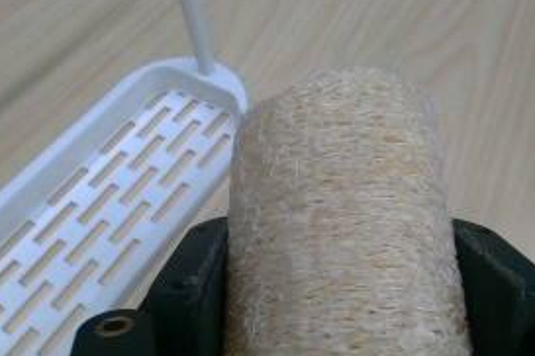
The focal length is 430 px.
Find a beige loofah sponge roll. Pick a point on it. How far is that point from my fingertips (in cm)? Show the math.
Where the fingertips would meet: at (338, 247), depth: about 11.2 cm
Beige loofah sponge roll: at (345, 253), depth: about 6.0 cm
Ahead = object depth - fingertip depth = 6.0 - 11.2 = -5.2 cm
Right of the fingertips: about -0.4 cm
Down from the fingertips: about -0.2 cm
Straight-line distance = sqrt(ahead^2 + right^2 + down^2) = sqrt((-5.2)^2 + (-0.4)^2 + (-0.2)^2) = 5.2 cm
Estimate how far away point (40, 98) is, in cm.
21.7
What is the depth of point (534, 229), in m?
0.17
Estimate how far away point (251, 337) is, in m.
0.06
